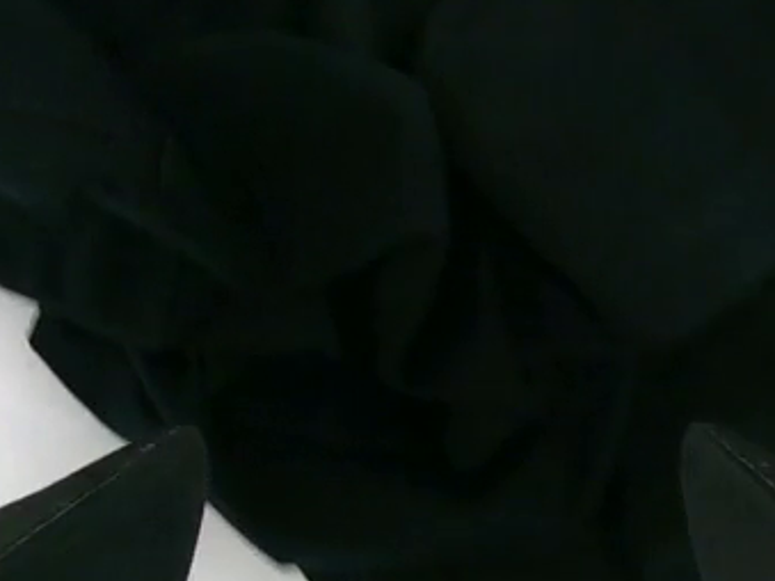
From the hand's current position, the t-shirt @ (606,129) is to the right.
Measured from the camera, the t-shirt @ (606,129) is twenty-one centimetres away.
